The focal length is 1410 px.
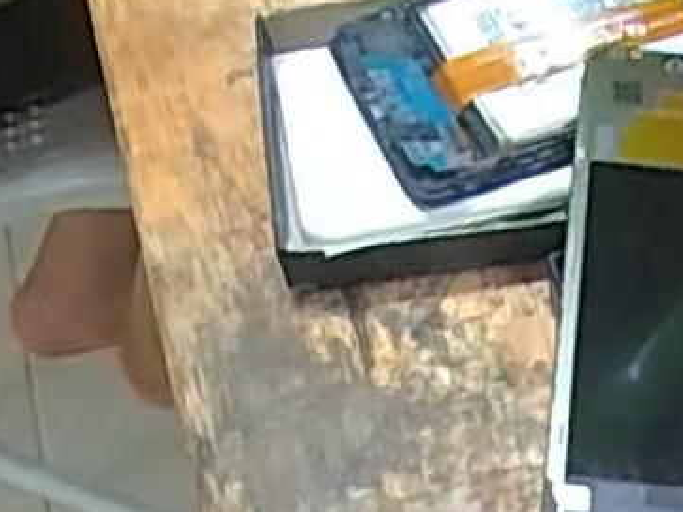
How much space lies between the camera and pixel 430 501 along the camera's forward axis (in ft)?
1.04

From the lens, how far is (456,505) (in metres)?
0.32

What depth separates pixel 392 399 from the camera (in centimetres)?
33.5

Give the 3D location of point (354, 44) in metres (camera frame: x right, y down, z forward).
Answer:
(0.004, -0.057, 0.382)

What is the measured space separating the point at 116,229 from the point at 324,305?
752 millimetres

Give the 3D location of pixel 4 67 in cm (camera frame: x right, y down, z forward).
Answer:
(-17.3, -9.8, 76.4)

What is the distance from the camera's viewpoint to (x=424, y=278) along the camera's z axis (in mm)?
354

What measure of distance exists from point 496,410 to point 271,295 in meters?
0.07

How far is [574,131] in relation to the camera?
1.145 feet

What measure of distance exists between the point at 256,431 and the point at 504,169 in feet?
0.29

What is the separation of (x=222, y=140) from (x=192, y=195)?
0.79 inches

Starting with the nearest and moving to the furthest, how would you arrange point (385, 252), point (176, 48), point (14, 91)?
1. point (385, 252)
2. point (176, 48)
3. point (14, 91)

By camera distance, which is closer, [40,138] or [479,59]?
[479,59]

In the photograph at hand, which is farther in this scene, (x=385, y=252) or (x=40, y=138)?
(x=40, y=138)

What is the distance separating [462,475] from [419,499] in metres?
0.01

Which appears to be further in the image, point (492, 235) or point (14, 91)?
point (14, 91)

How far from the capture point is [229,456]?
33.2cm

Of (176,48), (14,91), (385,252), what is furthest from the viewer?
(14,91)

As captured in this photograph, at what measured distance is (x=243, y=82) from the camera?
40.8 cm

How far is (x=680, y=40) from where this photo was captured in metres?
0.37

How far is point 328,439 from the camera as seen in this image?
1.082ft

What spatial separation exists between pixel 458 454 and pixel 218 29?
16.4 cm

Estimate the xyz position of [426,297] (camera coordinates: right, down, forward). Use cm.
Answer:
(2.1, 1.0, 35.2)
